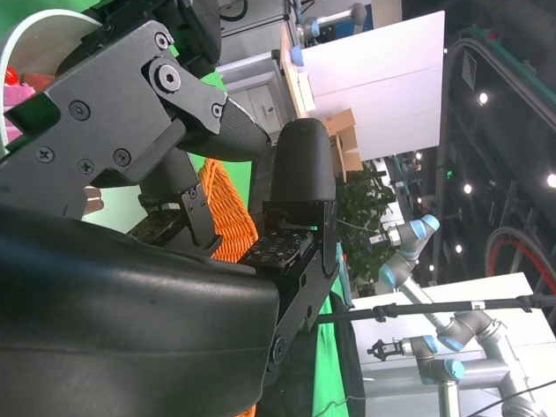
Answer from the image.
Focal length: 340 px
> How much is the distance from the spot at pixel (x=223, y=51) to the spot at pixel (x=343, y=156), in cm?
115.6 centimetres
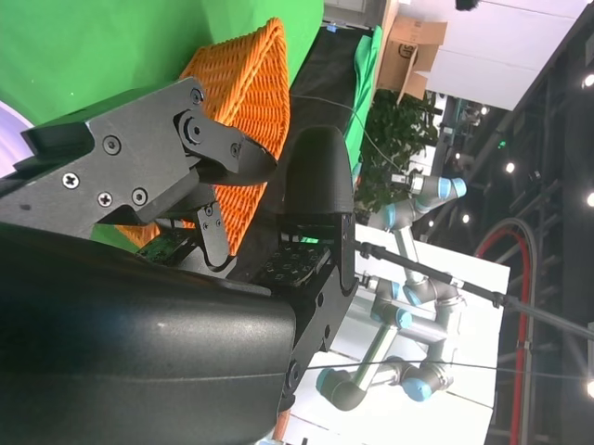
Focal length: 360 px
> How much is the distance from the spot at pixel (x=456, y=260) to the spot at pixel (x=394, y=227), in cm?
56.6 centimetres
